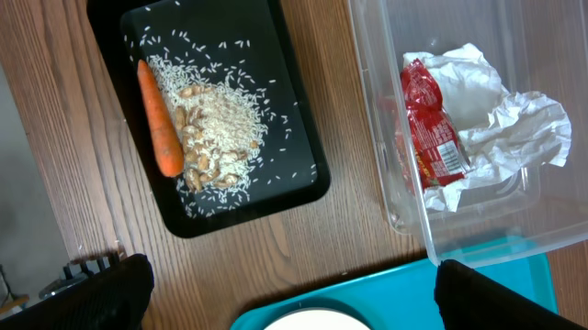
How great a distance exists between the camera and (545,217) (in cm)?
37.5

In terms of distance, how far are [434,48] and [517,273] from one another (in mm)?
310

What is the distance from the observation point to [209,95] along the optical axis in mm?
337

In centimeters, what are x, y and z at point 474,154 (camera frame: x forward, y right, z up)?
(29.1, 17.6, 1.1)

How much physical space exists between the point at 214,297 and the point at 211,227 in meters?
0.09

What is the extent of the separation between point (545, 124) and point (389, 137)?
139 mm

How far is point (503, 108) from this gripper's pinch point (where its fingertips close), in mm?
262

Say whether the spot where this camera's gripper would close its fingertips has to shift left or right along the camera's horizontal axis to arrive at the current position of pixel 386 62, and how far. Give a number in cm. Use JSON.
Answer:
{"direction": "right", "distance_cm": 8.7}

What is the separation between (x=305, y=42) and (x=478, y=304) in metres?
0.32

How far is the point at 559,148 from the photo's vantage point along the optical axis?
237mm

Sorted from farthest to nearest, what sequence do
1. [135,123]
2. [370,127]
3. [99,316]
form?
[370,127] → [135,123] → [99,316]

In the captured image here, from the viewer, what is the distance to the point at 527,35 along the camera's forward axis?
343 mm

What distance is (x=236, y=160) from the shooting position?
0.34 meters

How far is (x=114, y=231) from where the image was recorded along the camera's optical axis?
35.8 cm

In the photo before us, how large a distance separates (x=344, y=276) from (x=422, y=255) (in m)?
0.10

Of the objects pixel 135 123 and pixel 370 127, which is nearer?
pixel 135 123

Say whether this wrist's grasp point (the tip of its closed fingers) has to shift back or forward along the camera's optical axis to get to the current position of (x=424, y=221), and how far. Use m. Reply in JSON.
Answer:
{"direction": "forward", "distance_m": 0.169}

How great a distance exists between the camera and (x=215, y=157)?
33.5 centimetres

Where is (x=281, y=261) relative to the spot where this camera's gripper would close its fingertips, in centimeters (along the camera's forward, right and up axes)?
(27.6, -1.6, -8.5)

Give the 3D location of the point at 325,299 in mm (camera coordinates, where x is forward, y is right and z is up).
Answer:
(376, 38, -169)

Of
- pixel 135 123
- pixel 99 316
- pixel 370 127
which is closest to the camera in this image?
pixel 99 316

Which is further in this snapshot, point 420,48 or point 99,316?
point 420,48

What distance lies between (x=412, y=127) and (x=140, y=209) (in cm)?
32.8

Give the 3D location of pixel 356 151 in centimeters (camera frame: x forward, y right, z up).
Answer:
(35.8, 7.2, 1.7)

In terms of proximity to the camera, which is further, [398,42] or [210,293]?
[210,293]

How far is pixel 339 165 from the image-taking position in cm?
35.9

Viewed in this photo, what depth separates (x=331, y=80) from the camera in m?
0.35
